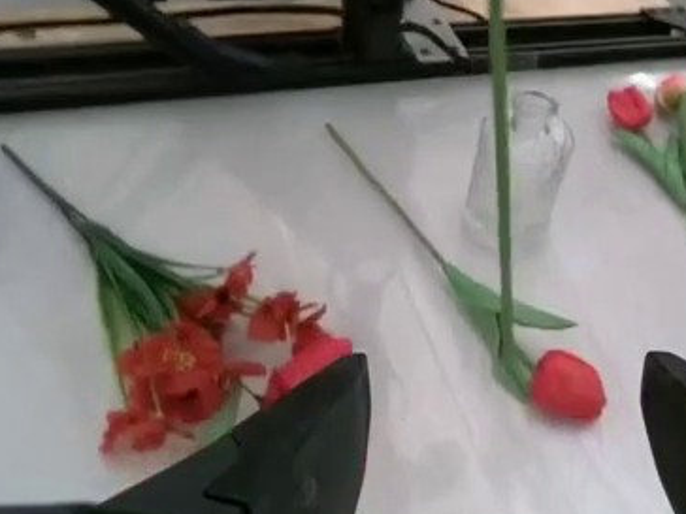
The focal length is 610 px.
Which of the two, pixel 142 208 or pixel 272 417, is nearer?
pixel 272 417

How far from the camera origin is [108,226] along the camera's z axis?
1.466ft

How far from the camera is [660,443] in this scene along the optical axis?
89 mm

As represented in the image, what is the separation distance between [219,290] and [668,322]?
0.288 meters

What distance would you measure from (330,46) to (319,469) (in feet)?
1.851

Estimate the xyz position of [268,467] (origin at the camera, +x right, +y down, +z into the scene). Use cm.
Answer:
(-0.8, 2.3, 6.7)

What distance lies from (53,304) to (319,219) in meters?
0.173

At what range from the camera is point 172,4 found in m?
0.645

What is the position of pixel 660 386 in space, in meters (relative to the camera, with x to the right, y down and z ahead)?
(0.050, 0.021, 0.090)

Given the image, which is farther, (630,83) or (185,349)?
(630,83)

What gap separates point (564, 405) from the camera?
32.5 cm

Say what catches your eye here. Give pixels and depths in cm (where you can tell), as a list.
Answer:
- clear glass vase (521, 160)
- red tulip (566, 385): 32.3 cm

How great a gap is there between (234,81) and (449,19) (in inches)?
9.30

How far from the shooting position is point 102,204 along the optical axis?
462mm

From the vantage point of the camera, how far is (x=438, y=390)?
35.2 centimetres

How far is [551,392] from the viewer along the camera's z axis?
326mm

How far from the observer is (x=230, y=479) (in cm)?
6.5

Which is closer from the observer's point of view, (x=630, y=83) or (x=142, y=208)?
(x=142, y=208)
